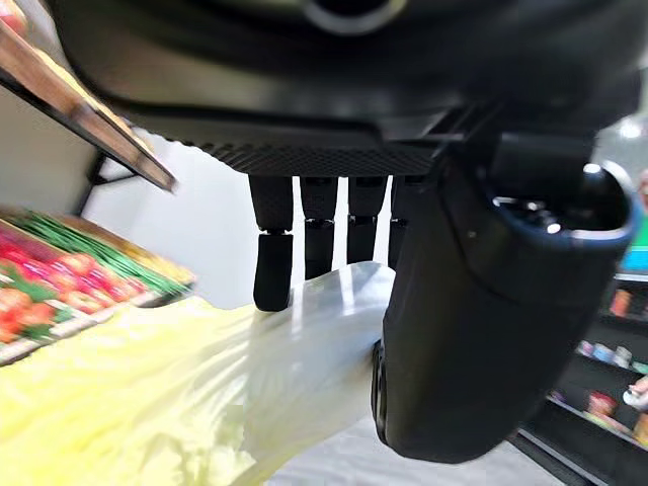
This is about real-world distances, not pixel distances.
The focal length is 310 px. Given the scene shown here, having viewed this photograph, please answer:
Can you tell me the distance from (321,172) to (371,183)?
6.0 centimetres

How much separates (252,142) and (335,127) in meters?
0.02

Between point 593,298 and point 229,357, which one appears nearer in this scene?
point 593,298

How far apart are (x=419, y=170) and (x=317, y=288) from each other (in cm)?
9.5

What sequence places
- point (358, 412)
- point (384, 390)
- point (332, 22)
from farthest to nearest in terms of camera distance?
point (358, 412) → point (384, 390) → point (332, 22)

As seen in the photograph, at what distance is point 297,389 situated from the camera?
0.12 meters

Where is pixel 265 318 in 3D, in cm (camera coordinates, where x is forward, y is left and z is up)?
(14.2, 3.4, -2.9)

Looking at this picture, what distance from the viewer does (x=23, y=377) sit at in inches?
4.56

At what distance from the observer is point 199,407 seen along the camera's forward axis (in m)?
0.12

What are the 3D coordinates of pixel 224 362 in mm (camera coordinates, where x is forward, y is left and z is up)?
(128, 47, -44)

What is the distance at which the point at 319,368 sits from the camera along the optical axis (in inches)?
5.03

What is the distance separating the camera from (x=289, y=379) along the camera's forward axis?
12.5cm

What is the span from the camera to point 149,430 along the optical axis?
4.33 inches

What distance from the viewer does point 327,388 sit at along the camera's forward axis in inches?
4.95

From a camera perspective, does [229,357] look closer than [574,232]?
No

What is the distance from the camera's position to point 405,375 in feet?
0.24

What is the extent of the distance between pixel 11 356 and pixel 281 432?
53.0 cm

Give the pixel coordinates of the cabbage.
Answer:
[193, 394]
